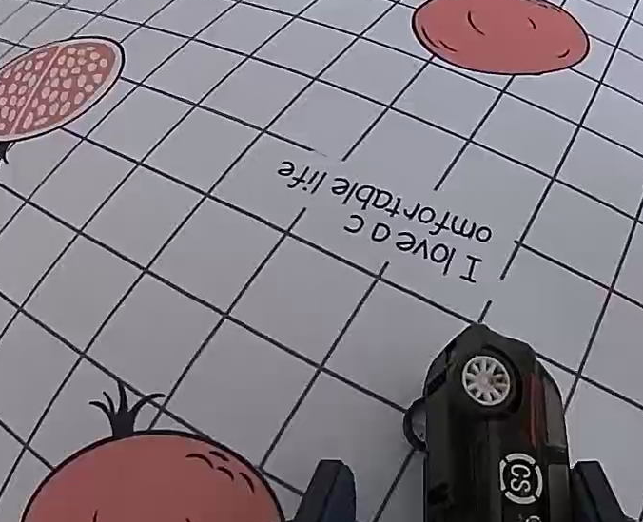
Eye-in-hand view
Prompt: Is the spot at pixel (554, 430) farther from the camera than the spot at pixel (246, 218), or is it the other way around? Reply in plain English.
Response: the spot at pixel (246, 218)

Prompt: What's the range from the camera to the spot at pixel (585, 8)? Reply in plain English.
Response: Looks like 22.4 cm.

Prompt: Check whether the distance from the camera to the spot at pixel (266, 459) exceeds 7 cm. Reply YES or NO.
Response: YES

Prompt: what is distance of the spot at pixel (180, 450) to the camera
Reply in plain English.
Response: 13.5 cm or so.

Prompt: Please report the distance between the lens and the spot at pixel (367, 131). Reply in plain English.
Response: It's 18.5 cm away.

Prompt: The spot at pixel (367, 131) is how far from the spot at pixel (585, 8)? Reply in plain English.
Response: Roughly 12.9 cm in a straight line.

